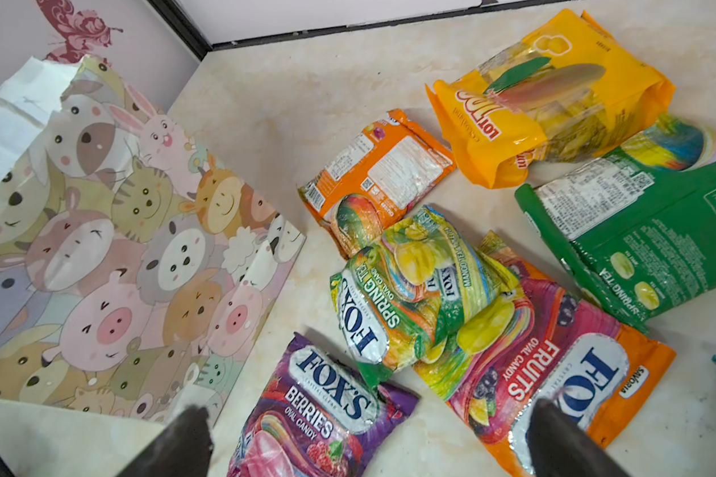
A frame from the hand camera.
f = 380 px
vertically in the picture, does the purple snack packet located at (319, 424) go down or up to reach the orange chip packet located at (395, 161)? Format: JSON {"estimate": "up"}
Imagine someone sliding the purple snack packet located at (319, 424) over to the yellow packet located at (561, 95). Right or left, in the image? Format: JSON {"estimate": "right"}
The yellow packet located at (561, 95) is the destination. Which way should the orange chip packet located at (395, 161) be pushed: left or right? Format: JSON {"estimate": "right"}
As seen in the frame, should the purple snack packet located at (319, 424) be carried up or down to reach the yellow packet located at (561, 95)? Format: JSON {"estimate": "up"}
